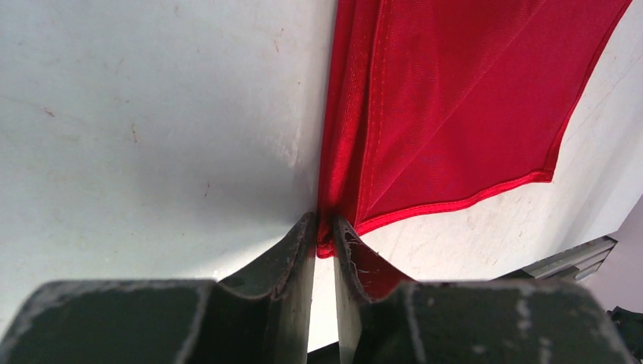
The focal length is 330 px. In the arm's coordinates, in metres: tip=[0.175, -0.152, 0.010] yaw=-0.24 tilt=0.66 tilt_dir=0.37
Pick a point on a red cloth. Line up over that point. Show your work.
Red cloth: pixel (461, 73)
Spot straight below the gripper: (317, 219)
Error right in the image ~ 0.083 m
Error up in the image ~ 0.057 m
Image right, in the arm's axes = (cos(yaw), sin(yaw)) = (cos(-0.24), sin(-0.24)) = (0.971, -0.238)
Image up, in the arm's axes = (-sin(yaw), cos(yaw)) = (0.238, 0.971)
Move = error right * image right + error up * image up = 0.083 * (0.971, -0.238) + 0.057 * (0.238, 0.971) = (0.094, 0.036) m
New position = tip + move = (0.175, -0.152) + (0.094, 0.036) = (0.269, -0.116) m
Length of the move = sqrt(0.094**2 + 0.036**2) = 0.101 m
Lined up before moving (within 0.02 m)? 0.101 >= 0.02, so no
